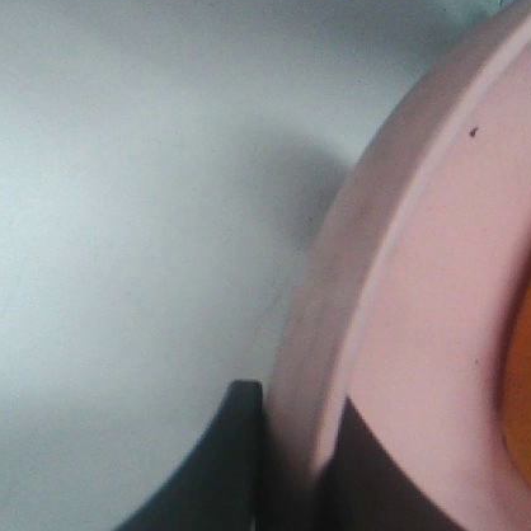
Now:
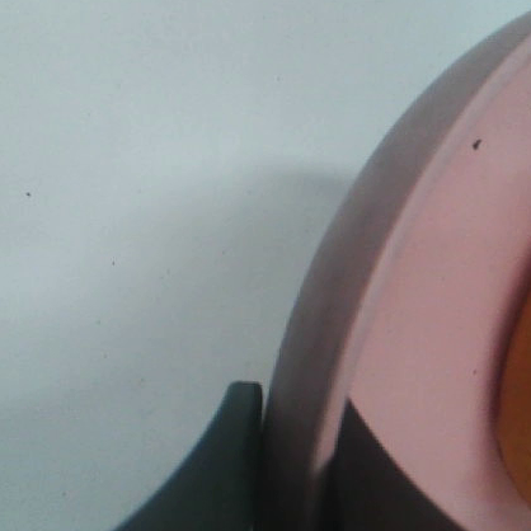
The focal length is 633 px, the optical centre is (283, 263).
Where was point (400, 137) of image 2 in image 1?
moved
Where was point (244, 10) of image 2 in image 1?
out of view
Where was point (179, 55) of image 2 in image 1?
out of view
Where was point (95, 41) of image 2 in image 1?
out of view
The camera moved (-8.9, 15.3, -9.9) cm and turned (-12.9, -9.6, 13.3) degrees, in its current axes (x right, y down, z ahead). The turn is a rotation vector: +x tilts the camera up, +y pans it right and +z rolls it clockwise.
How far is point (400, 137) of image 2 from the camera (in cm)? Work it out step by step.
In image 1: it moved, so can't triangulate
Depth ≈ 9.8 cm
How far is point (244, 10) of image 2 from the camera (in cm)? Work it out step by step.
In image 1: out of view, so can't triangulate
Depth ≈ 25.1 cm
